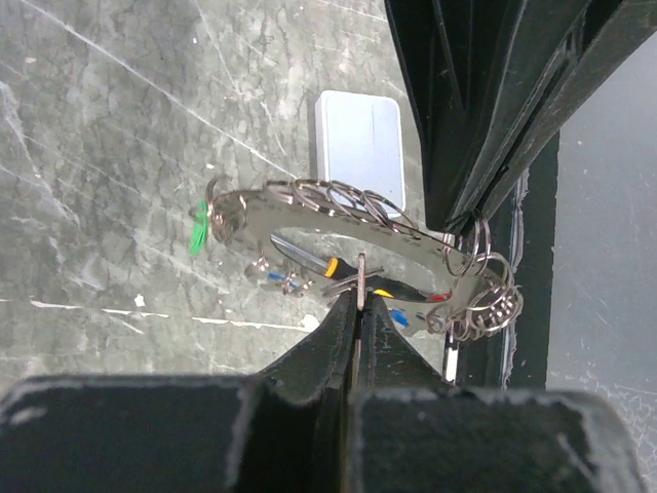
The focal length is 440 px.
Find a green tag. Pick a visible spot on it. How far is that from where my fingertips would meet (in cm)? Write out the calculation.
Where the fingertips would meet: at (364, 301), depth ≈ 14.9 cm
Green tag: at (200, 221), depth ≈ 33.3 cm
Ahead = object depth - fingertip depth = 33.3 - 14.9 = 18.4 cm
Right of the fingertips ≈ -13.1 cm
Down from the fingertips ≈ -3.8 cm
Straight-line distance = sqrt(ahead^2 + right^2 + down^2) = sqrt(18.4^2 + (-13.1)^2 + (-3.8)^2) = 22.9 cm
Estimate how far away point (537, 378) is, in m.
0.444
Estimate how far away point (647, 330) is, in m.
0.519
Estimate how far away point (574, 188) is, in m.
0.488
